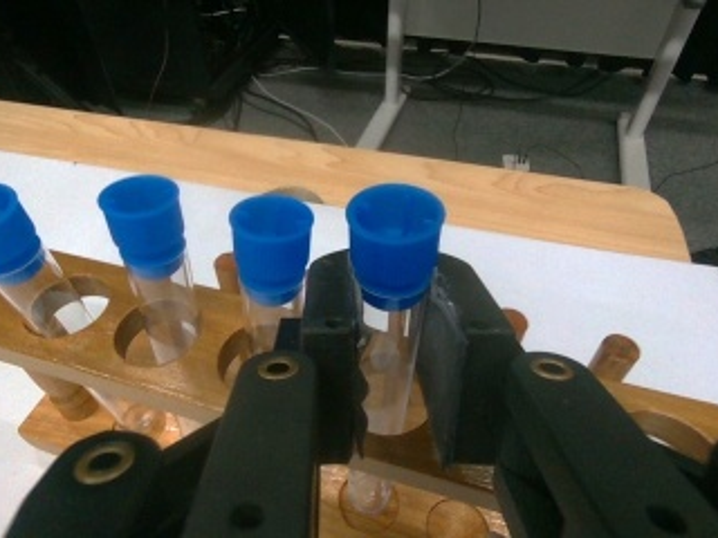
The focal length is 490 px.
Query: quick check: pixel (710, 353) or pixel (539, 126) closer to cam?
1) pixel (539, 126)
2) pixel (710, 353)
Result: 2
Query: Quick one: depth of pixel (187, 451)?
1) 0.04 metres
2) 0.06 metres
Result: 2
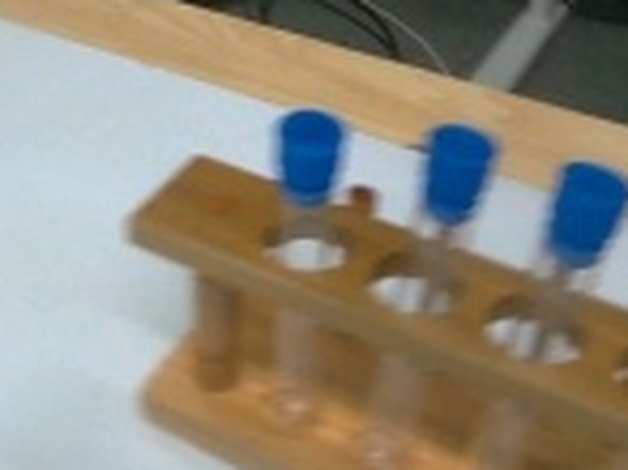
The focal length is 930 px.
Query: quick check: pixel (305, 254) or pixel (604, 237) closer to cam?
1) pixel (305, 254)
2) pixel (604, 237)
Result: 2
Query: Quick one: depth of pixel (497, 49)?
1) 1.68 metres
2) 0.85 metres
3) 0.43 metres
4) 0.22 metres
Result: 1
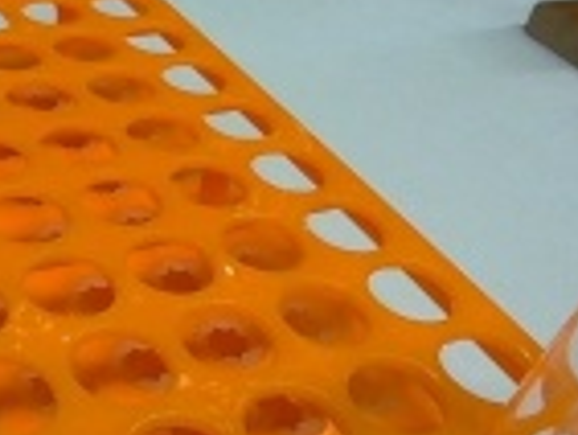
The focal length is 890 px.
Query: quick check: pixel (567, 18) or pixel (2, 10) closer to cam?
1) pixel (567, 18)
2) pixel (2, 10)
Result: 2
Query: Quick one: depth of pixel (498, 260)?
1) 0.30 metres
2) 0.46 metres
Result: 1
